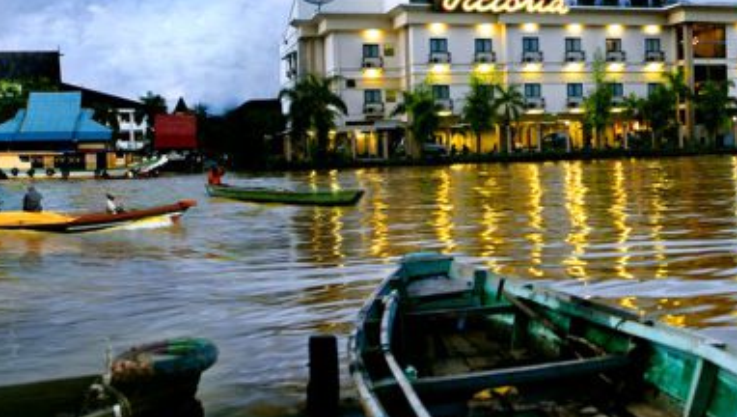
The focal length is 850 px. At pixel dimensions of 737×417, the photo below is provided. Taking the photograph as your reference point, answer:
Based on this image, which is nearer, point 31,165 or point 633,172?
point 633,172

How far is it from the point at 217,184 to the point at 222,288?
19460 mm

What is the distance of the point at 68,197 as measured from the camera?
38.2 m

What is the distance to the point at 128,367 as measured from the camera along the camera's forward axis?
4362 mm

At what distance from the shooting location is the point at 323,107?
54.8m

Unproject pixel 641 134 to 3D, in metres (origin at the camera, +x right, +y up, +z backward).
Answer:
(20.96, 5.69, -63.10)

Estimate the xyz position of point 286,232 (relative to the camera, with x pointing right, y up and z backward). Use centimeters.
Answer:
(-188, -55, -2007)

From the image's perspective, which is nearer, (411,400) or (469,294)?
(411,400)

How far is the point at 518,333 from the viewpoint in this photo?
7.05 m

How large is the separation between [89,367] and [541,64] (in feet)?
182

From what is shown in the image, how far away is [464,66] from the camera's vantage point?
59.3 meters

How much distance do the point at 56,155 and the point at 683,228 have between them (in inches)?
2200

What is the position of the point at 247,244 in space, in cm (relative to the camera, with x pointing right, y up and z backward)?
(-252, -74, -1830)

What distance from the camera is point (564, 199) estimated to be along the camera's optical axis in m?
25.2

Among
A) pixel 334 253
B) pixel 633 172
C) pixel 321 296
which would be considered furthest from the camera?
pixel 633 172

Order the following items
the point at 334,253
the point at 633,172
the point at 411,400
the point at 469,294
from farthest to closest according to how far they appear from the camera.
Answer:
the point at 633,172 > the point at 334,253 > the point at 469,294 > the point at 411,400

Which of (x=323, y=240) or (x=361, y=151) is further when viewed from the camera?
(x=361, y=151)

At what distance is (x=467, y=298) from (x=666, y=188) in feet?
72.5

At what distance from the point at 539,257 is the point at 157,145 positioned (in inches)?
2266

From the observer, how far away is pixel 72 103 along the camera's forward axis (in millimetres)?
65729

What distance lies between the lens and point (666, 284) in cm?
1088

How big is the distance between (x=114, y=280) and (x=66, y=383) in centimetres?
651

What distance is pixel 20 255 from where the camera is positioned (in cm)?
1779
